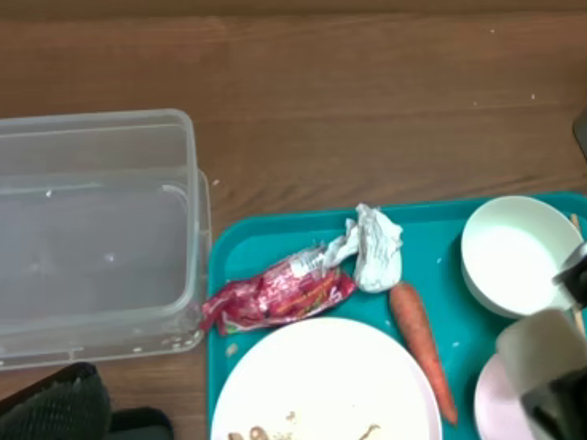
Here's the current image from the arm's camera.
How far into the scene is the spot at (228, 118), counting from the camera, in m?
The camera is 0.590 m from the spot at (228, 118).
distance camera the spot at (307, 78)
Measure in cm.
Depth: 61.4 cm.
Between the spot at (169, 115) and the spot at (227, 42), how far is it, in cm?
The distance is about 22.1 cm.
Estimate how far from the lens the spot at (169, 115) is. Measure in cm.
46.3 cm from the camera.
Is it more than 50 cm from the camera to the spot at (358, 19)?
yep
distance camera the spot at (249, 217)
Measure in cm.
Estimated at 51.4 cm.
